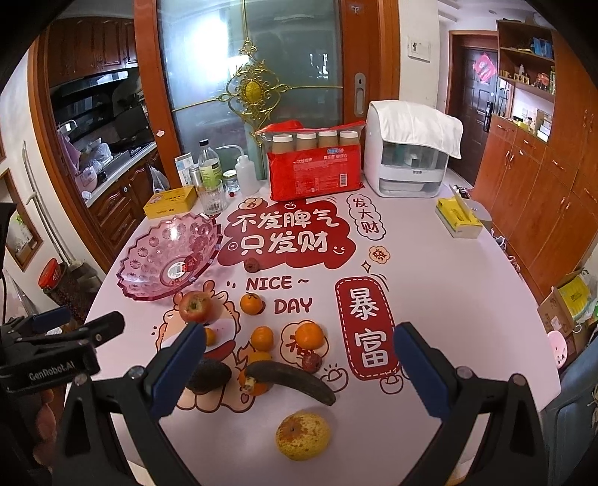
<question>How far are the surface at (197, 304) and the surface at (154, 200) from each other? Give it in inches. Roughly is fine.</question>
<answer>Approximately 21 inches.</answer>
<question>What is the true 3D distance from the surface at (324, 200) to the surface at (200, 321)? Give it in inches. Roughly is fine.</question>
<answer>Approximately 19 inches.</answer>
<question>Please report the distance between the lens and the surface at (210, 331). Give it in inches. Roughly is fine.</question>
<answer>Approximately 14 inches.</answer>
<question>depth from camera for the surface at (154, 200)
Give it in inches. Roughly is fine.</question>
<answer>Approximately 27 inches.</answer>
